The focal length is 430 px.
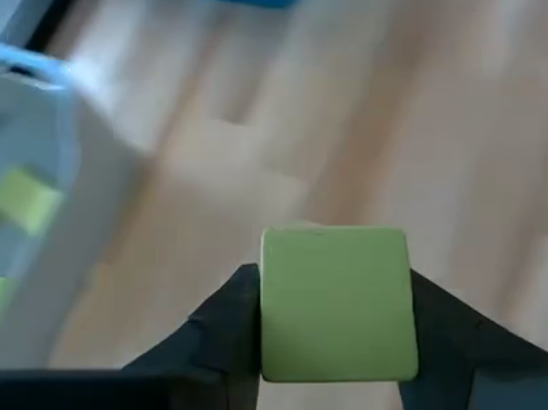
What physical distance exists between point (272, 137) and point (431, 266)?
0.120 meters

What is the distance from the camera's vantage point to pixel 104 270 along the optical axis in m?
0.266

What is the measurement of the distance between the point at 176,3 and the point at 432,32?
0.612 ft

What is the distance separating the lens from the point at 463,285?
8.33 inches

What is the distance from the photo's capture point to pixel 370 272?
0.086m

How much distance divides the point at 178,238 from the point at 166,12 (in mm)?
178

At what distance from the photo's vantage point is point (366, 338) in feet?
0.266

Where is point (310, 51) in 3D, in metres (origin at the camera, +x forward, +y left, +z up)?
(0.282, -0.024, 0.100)

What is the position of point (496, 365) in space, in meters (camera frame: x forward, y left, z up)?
(0.059, -0.031, -0.023)

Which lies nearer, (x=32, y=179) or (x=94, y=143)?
(x=94, y=143)

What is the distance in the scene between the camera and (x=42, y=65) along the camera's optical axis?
0.225 m

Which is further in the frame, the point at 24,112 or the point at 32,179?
the point at 24,112

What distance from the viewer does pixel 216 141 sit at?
27.7 centimetres

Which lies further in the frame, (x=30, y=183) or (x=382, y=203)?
(x=30, y=183)

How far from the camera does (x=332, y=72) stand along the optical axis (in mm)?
272

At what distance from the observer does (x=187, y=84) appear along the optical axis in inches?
11.73

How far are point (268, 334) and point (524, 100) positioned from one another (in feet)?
0.728
